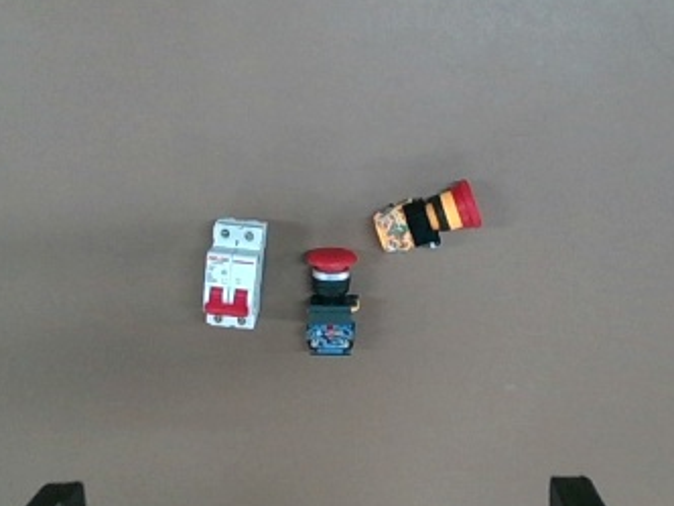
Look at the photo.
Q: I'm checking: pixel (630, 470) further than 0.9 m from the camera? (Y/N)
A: N
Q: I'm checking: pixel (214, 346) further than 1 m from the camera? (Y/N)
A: N
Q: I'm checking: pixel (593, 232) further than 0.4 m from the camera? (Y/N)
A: Y
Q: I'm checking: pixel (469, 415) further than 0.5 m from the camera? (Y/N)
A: Y
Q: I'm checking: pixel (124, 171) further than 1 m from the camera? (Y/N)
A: N
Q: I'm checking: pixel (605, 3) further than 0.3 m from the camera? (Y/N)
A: Y
